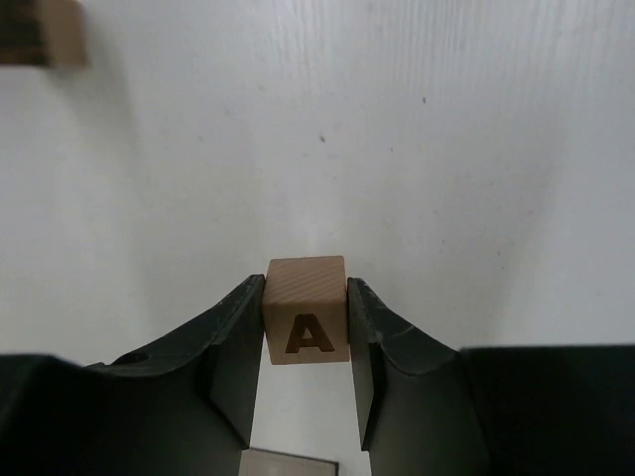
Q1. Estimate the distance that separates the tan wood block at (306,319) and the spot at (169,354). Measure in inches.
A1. Roughly 2.4 inches.

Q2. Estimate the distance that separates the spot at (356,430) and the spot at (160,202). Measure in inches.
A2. Roughly 7.9 inches.

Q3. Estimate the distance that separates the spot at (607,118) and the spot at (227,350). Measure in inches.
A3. Roughly 7.7 inches.

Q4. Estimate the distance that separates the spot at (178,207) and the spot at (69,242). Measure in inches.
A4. Roughly 3.3 inches.

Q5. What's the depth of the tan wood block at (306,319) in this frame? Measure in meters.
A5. Roughly 0.134 meters.

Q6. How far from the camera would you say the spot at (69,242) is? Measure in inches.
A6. Roughly 9.7 inches.

